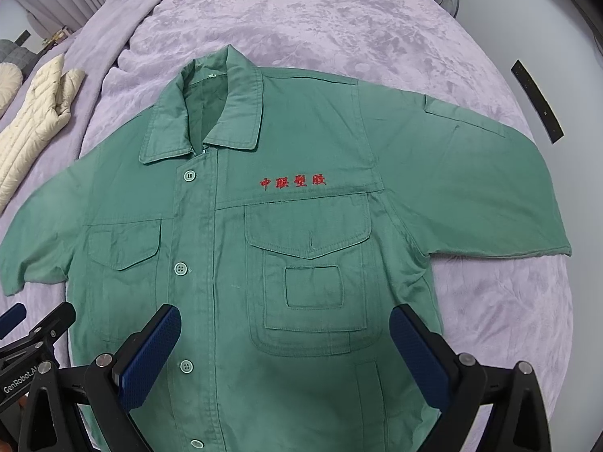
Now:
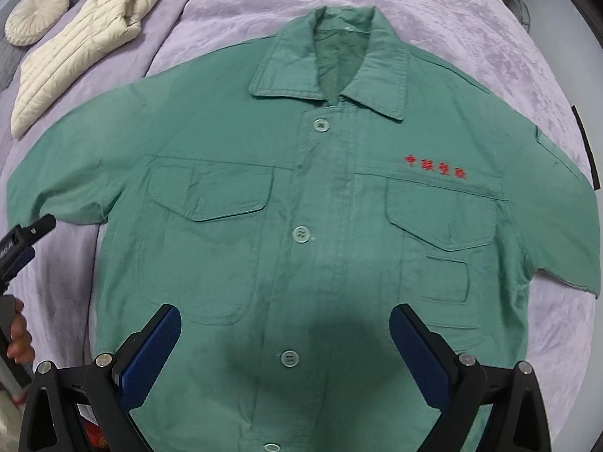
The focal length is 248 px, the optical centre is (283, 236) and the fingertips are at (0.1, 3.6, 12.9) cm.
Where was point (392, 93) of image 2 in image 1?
[248, 124]
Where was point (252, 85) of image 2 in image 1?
[141, 155]
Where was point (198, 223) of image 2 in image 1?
[120, 272]
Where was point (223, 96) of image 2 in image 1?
[126, 167]
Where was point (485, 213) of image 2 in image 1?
[353, 210]
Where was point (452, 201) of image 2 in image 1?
[311, 209]
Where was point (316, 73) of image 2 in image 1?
[186, 129]
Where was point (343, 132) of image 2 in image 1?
[207, 176]
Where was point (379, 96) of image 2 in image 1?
[235, 132]
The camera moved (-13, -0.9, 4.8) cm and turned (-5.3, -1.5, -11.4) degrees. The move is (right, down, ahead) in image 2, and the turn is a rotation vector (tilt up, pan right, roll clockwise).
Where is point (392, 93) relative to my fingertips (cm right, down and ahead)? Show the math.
In image 1: (248, 124)
Lens distortion: too large to triangulate
Depth by eye ≈ 23.1 cm
Right of the camera ≈ 12.6 cm
Down from the camera ≈ -16.5 cm
Offset = (right, down, depth) − fingertips = (12.6, -16.5, 23.1) − (0.1, 3.6, 12.9) = (12.5, -20.1, 10.2) cm
If I closed now, would that point be between the fingertips? no
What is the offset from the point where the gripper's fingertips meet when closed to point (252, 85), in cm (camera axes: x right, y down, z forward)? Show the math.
In image 1: (141, 155)
Lens distortion: too large to triangulate
Depth by eye ≈ 24.0 cm
Right of the camera ≈ -3.5 cm
Down from the camera ≈ -16.9 cm
Offset = (right, down, depth) − fingertips = (-3.5, -16.9, 24.0) − (0.1, 3.6, 12.9) = (-3.6, -20.5, 11.1) cm
If I closed now, would that point be between the fingertips? no
